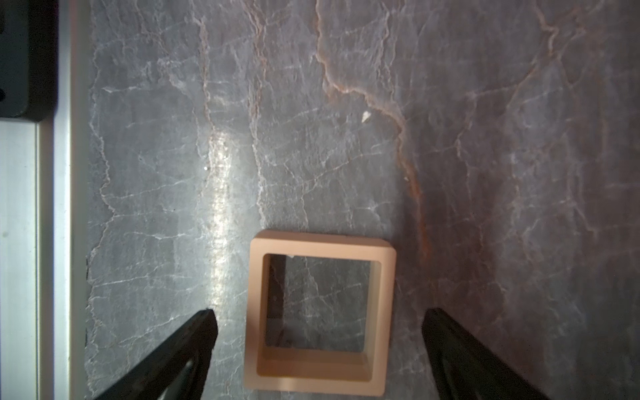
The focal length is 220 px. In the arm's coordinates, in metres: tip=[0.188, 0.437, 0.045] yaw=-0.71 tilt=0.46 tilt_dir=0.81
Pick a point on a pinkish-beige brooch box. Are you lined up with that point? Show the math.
Pinkish-beige brooch box: at (320, 244)
Going straight down, the gripper lands at: (315, 293)
Offset right in the image ~ 0.001 m
Offset up in the image ~ 0.030 m
Image right, in the arm's axes = (cos(yaw), sin(yaw)) = (cos(-0.71), sin(-0.71)) = (0.758, -0.652)
Image up, in the arm's axes = (-sin(yaw), cos(yaw)) = (0.652, 0.758)
Move = offset right * image right + offset up * image up = 0.001 * (0.758, -0.652) + 0.030 * (0.652, 0.758) = (0.020, 0.022) m
Goal = tip + move = (0.188, 0.437) + (0.020, 0.022) = (0.208, 0.459) m
Length of the move = sqrt(0.020**2 + 0.022**2) = 0.030 m
Lined up (within 0.02 m)? 0.030 >= 0.02, so no
